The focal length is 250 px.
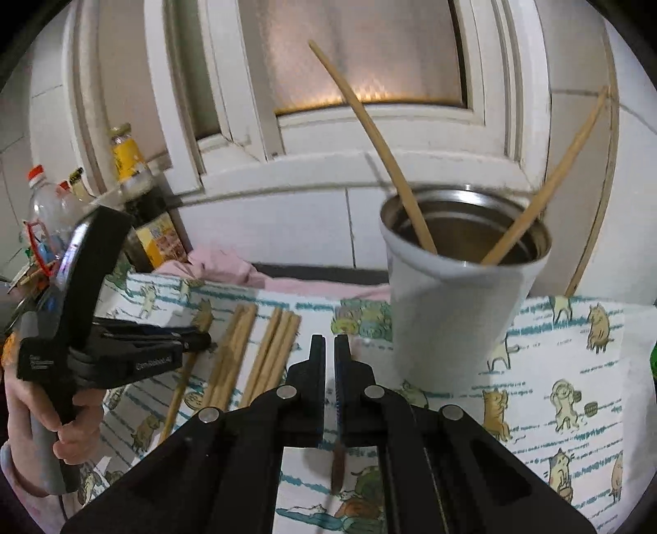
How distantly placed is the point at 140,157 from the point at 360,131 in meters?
0.29

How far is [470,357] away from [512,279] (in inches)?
2.41

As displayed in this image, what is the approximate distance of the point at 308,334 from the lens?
217mm

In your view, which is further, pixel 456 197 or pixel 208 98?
pixel 208 98

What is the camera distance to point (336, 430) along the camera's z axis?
14.6 centimetres

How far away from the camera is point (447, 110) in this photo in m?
0.21

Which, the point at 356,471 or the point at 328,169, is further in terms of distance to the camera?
the point at 328,169

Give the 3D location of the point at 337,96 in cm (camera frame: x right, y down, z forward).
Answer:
(0.9, -22.7, 25.6)

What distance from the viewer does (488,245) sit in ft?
0.46

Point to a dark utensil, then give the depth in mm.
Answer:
(338, 468), 124 mm

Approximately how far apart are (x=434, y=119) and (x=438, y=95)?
0.04m

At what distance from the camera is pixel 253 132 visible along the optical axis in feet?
0.80

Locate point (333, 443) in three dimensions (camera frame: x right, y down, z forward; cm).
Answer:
(0.2, 10.8, 13.9)

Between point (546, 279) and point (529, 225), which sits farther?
point (546, 279)

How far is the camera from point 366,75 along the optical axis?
0.23 metres

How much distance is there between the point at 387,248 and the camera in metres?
0.11

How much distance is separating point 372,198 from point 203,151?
229mm

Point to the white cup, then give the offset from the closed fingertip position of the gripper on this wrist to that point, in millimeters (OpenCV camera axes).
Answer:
[456,312], offset (53, -21, -32)

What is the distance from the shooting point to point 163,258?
0.983 feet
